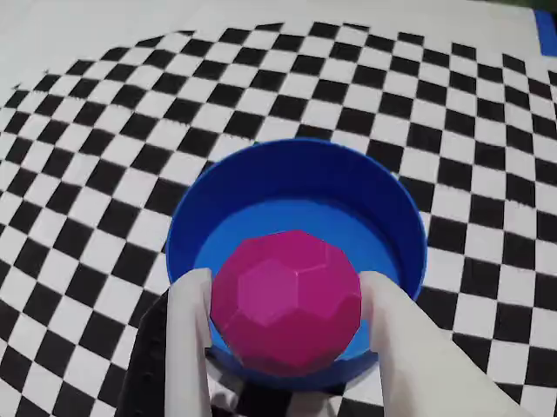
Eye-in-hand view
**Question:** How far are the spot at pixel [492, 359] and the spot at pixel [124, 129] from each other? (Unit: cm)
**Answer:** Approx. 23.2 centimetres

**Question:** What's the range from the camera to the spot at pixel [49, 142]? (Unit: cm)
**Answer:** Approx. 25.2 centimetres

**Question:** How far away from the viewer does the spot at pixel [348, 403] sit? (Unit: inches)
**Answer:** Approx. 7.1 inches

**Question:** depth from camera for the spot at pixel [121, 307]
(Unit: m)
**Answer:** Approx. 0.200 metres

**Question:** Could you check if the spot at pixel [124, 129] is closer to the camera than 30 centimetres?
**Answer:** Yes

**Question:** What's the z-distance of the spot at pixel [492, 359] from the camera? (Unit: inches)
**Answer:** Approx. 7.5 inches

